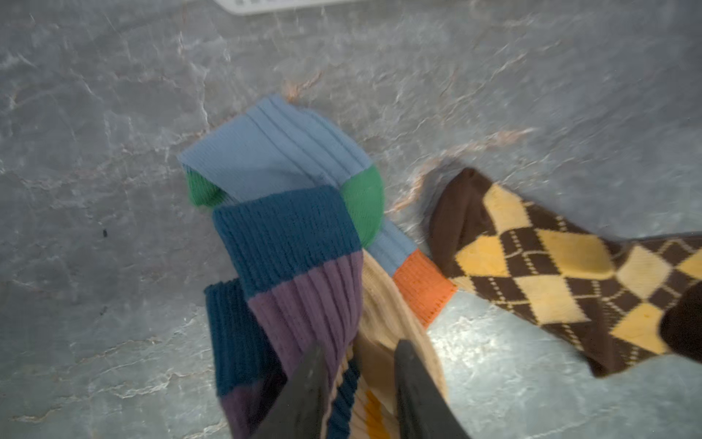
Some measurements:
* **the striped sock at (304, 288) left-right relation to gripper:** left
* **jaw tips to the striped sock at (304, 288) forward along the tool axis (cm):** 2
* **Up or down in image to aim the gripper at the striped sock at (304, 288):** up
